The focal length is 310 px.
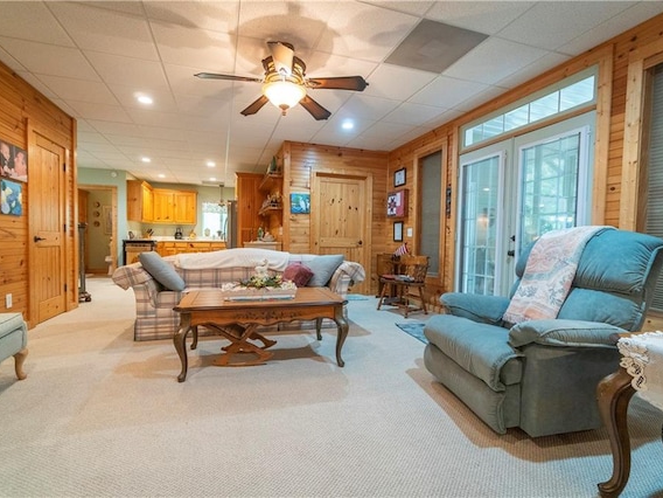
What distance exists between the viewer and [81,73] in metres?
3.06

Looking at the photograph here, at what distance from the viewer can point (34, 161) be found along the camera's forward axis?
346 cm

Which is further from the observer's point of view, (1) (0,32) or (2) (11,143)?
(2) (11,143)

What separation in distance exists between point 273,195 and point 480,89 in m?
3.81

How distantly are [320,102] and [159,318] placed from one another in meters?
2.95

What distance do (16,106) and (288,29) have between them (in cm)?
300

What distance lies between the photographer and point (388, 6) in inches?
85.7

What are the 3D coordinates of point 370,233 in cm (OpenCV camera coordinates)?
(72, -29, 576)

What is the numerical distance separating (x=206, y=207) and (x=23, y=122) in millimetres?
6061

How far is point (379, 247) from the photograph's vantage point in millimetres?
5867

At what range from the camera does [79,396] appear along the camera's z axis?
6.38 ft

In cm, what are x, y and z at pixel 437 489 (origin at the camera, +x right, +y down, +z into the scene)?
(43, 98, 128)

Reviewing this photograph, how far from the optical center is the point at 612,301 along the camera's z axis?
5.42ft

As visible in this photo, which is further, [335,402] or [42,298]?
[42,298]

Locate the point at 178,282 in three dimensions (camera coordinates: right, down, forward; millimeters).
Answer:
(-1571, 342, 3181)

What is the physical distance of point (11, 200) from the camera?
3.05 meters

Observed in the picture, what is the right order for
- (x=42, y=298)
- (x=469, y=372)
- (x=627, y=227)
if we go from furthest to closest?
(x=42, y=298) > (x=627, y=227) > (x=469, y=372)

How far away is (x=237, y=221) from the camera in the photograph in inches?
275

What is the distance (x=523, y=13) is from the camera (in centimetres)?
223

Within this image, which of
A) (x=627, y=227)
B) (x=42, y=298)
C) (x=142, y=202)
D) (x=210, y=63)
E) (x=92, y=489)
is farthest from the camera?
(x=142, y=202)

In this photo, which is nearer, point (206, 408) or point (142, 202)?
point (206, 408)

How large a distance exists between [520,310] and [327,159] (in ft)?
13.7

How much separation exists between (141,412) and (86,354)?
4.22ft
